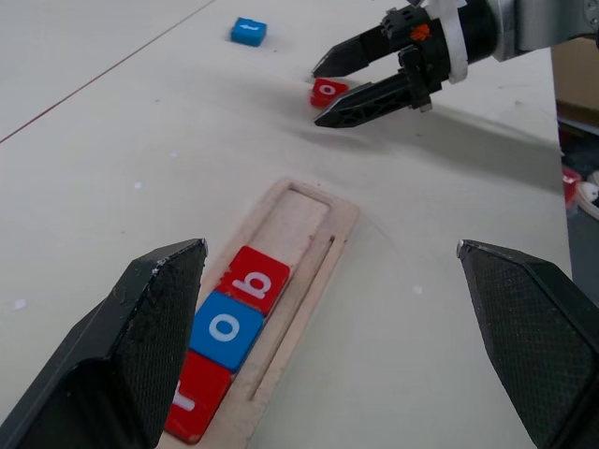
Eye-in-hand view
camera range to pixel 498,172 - 29.7 cm
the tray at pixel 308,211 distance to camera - 24.0 cm
